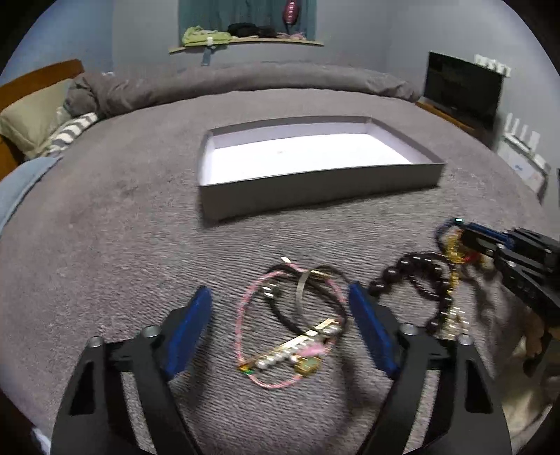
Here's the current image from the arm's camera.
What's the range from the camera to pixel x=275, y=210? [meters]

Approximately 0.191m.

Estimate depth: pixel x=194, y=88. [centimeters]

65.6cm from the camera.

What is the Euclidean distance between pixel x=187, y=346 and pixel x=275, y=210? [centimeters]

Around 13.8cm.

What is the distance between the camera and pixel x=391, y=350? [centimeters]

It's 6.2cm away.

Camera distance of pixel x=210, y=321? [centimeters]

12.4cm from the camera.

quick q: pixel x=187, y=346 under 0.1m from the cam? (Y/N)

Y.

